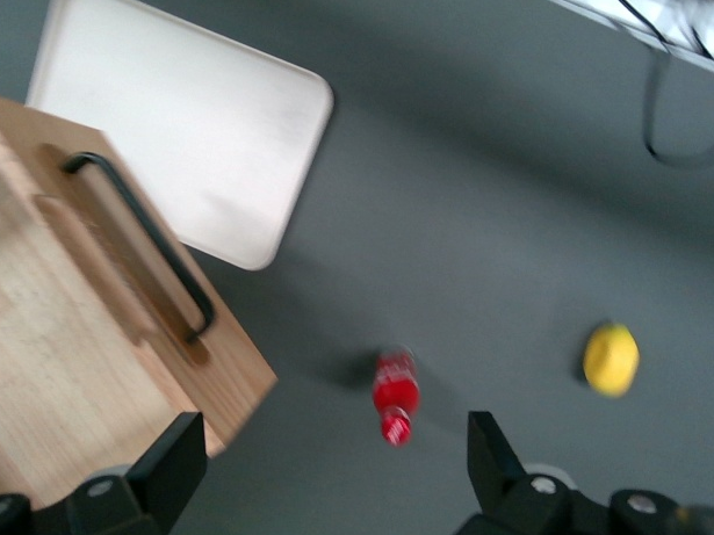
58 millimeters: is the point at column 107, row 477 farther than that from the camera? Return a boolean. true
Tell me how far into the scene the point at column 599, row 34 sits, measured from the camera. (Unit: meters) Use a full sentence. The distance between the lens and the point at column 599, row 34 is 0.536 meters.
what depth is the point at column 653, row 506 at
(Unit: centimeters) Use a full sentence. The depth of the point at column 653, row 506 is 8.6 centimeters.
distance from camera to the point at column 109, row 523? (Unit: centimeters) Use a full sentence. The point at column 109, row 523 sits 8.7 centimeters from the camera.
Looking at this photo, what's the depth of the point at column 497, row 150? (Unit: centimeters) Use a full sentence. The camera is separated from the point at column 497, row 150 by 56.6 centimeters.
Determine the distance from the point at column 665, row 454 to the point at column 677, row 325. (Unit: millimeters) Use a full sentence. From the point at column 665, row 454 to the point at column 677, row 325 it is 182 millimeters.
